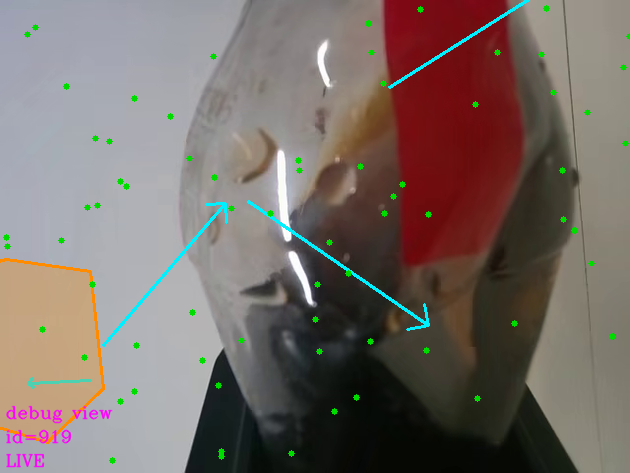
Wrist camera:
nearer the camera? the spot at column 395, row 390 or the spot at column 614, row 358 spot at column 395, row 390
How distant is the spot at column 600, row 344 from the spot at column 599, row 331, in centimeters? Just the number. 0.7
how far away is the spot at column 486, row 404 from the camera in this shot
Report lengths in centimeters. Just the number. 7.6
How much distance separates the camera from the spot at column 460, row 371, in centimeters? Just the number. 8.7
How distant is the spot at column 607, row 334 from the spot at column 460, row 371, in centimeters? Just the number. 18.3
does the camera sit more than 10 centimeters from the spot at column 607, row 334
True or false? True
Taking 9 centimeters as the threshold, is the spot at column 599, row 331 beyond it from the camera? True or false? True
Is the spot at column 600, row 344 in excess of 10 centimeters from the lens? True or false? True
